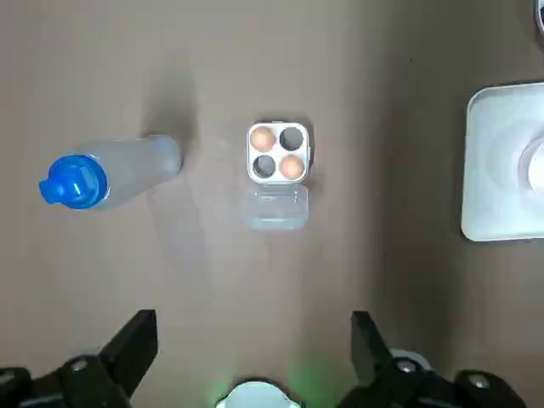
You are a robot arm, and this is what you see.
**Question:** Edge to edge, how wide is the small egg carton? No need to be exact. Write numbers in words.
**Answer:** Eleven centimetres.

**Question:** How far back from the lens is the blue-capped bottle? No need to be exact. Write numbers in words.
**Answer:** Thirty-eight centimetres.

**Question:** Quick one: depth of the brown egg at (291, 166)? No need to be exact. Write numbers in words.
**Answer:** Fifty-five centimetres.

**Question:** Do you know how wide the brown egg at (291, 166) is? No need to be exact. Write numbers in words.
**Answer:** Four centimetres.

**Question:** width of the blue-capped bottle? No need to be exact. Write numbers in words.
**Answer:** Eight centimetres.

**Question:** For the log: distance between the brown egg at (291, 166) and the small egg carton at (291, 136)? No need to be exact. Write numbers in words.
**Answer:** Five centimetres.

